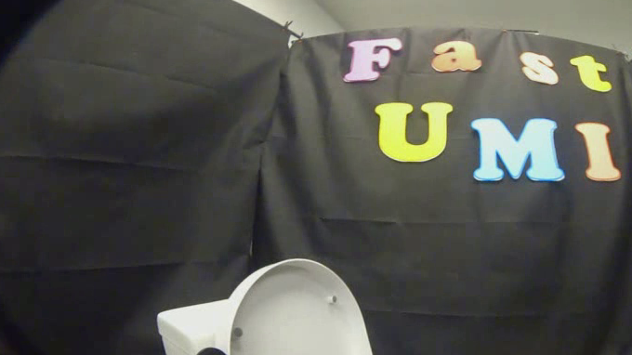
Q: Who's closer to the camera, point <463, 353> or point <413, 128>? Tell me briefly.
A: Point <463, 353>, I think.
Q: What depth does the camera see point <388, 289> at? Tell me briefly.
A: Looks like 0.964m.
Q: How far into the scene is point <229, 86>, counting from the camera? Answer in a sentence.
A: It's 1.167m away.
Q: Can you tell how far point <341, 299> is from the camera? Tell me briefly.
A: 0.510m, roughly.
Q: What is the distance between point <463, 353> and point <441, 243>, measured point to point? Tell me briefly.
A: 0.464m or so.
